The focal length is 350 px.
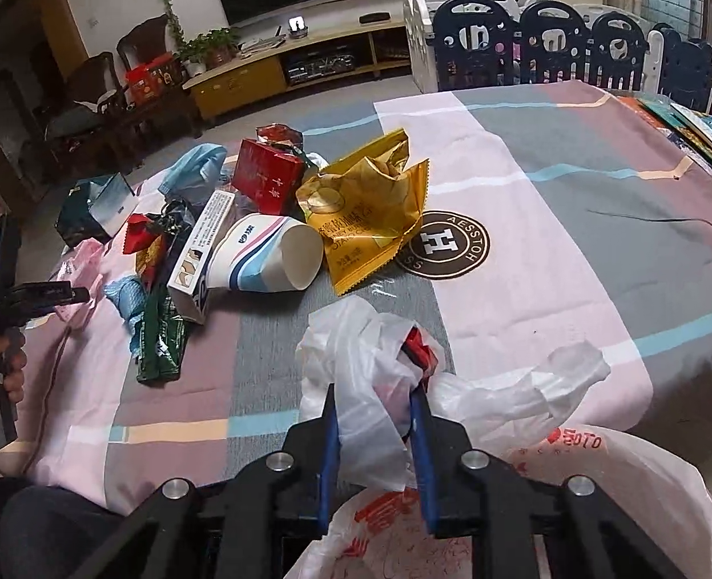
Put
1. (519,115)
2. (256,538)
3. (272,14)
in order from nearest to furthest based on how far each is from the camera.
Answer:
(256,538)
(519,115)
(272,14)

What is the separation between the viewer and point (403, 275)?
10.52 inches

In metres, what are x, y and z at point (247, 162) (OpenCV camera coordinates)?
(-0.115, -0.134, 0.340)

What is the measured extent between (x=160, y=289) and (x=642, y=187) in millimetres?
488

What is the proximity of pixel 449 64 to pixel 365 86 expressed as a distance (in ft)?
2.921

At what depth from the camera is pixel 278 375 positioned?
0.234 m

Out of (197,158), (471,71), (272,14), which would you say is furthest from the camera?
(272,14)

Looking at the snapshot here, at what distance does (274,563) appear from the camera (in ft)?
0.156

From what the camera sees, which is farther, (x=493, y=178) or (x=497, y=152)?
(x=497, y=152)

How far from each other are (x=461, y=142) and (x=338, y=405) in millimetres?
371

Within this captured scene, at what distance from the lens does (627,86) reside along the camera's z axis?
3.728ft

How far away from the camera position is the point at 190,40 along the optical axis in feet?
5.694

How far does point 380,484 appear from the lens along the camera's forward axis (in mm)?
105

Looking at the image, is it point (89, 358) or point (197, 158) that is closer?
point (89, 358)

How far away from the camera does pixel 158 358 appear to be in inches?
9.79

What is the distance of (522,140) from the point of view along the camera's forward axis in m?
0.366

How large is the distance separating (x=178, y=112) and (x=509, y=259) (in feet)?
9.375

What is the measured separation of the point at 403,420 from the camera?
0.361 ft

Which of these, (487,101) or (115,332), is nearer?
(115,332)

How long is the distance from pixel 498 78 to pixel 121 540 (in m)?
1.684

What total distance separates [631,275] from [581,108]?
36.1 centimetres

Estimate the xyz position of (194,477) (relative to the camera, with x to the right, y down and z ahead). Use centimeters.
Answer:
(-11.1, 12.4, 19.4)

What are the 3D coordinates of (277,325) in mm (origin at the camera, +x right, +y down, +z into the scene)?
(-60, 27, 263)
